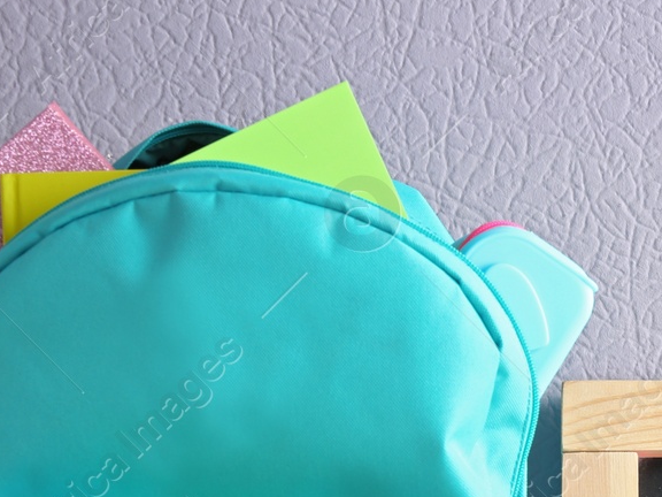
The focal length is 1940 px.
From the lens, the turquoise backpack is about 869 mm away.
